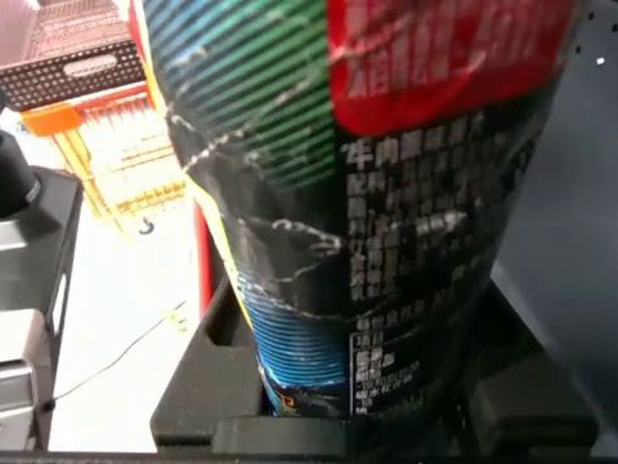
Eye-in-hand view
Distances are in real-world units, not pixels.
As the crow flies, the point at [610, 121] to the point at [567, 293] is 6.6in.
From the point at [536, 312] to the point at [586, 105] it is 8.1in.
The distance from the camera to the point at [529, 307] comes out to 8.6in.
